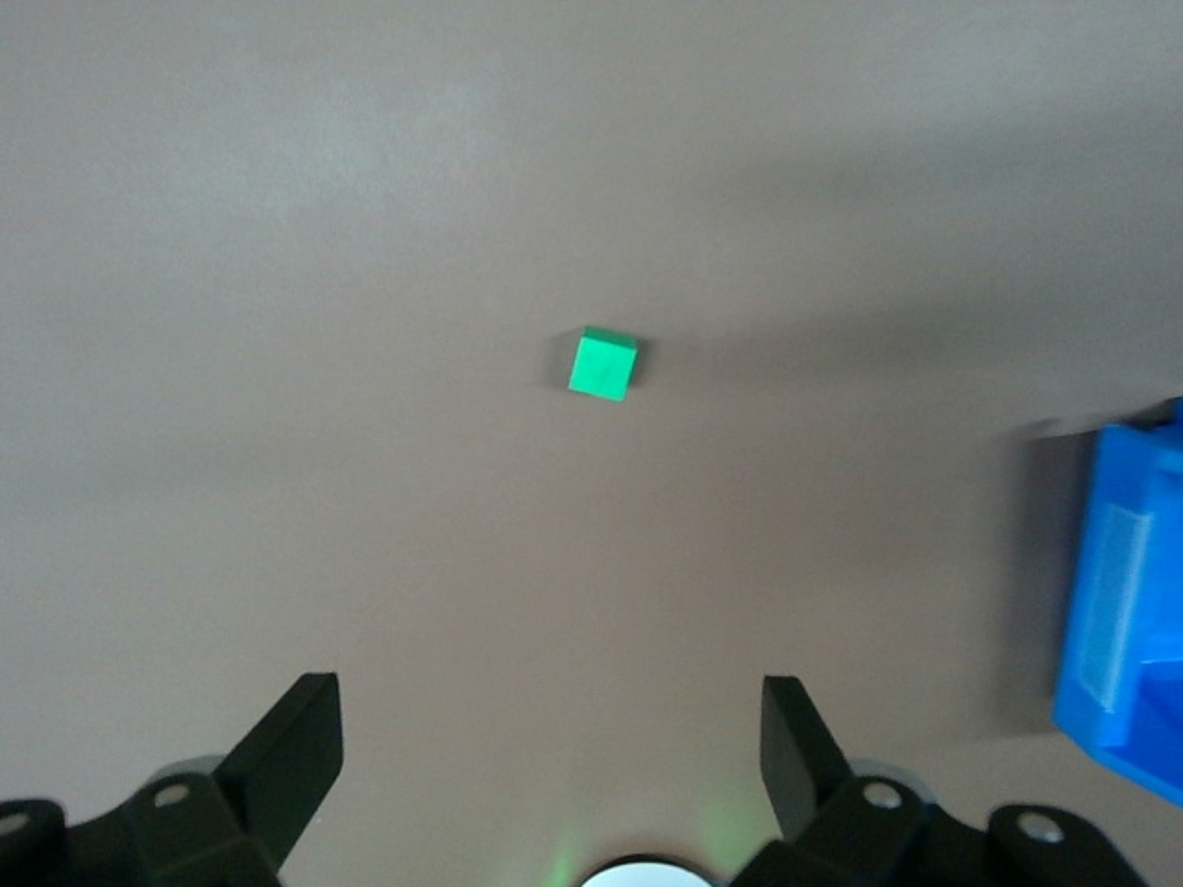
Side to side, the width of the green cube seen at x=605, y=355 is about 4 centimetres.
